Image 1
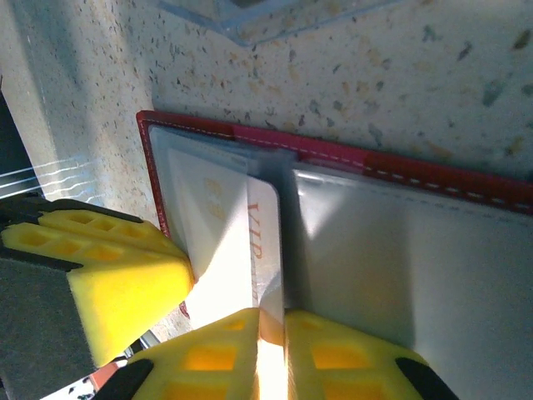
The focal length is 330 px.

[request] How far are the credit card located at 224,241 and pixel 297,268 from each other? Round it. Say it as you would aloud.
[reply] three centimetres
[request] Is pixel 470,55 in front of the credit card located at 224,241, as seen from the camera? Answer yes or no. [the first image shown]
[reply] yes
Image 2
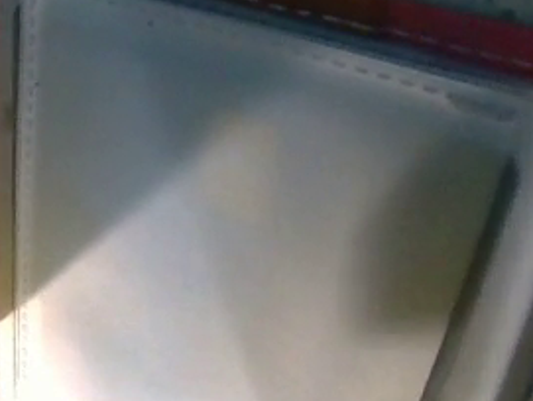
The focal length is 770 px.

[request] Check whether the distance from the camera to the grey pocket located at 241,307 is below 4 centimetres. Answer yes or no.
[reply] no
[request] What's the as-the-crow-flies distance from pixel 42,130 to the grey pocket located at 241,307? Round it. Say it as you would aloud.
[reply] three centimetres
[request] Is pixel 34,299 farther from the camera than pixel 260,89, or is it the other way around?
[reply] pixel 34,299
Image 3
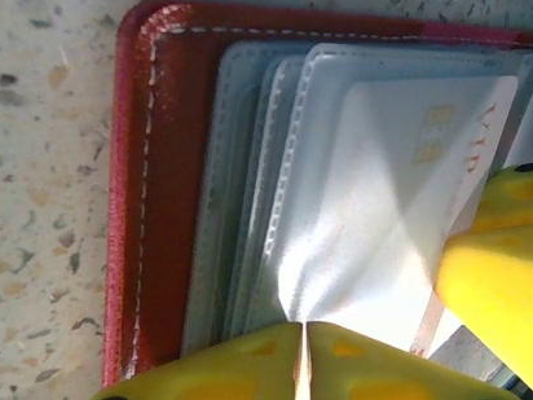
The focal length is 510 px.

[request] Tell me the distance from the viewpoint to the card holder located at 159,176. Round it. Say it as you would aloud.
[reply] seven centimetres
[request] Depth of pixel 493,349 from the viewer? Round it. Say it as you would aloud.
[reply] eleven centimetres
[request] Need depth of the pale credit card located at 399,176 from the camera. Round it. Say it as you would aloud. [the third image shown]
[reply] nine centimetres
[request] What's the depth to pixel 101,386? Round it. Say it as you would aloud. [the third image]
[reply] eight centimetres
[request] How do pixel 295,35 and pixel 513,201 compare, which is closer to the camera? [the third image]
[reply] pixel 295,35
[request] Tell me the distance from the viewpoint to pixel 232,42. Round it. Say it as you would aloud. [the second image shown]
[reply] eight centimetres
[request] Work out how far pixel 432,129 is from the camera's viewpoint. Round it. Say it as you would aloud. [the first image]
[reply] five centimetres
